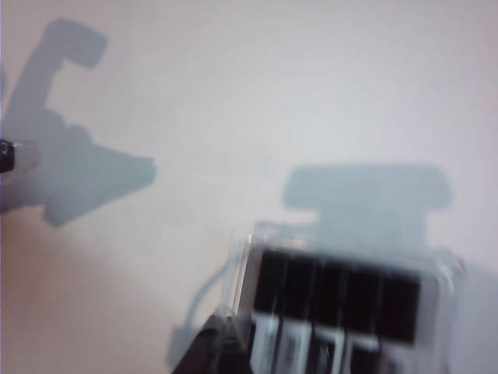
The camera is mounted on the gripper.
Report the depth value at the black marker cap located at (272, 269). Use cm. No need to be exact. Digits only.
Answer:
18
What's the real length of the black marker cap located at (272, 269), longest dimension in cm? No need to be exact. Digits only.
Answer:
3
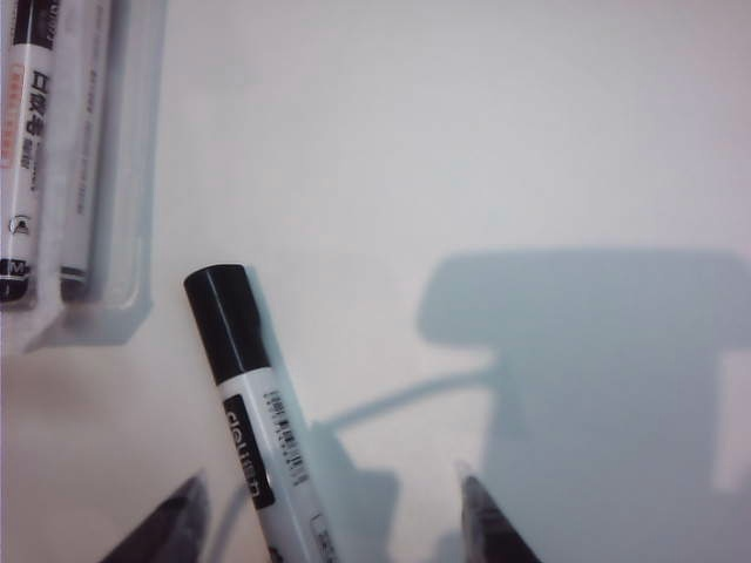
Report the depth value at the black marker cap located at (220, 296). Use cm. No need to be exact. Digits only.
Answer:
14
